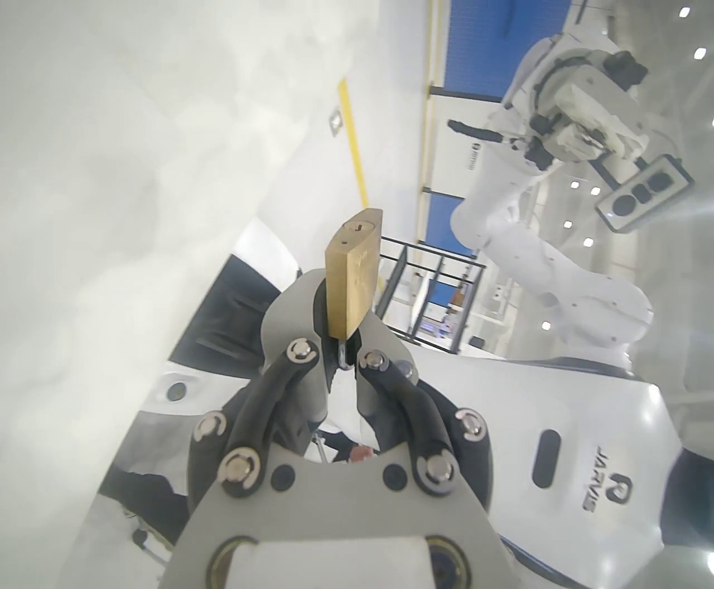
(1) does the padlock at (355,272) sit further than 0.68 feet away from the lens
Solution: No
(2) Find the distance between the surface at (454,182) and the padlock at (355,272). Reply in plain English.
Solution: The direct distance between the surface at (454,182) and the padlock at (355,272) works out to 14.3 feet.
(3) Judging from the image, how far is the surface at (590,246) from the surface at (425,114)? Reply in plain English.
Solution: The direct distance between the surface at (590,246) and the surface at (425,114) works out to 12.8 feet.
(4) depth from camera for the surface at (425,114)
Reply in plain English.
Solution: Along the camera's viewing axis, the surface at (425,114) is 10.0 feet out.
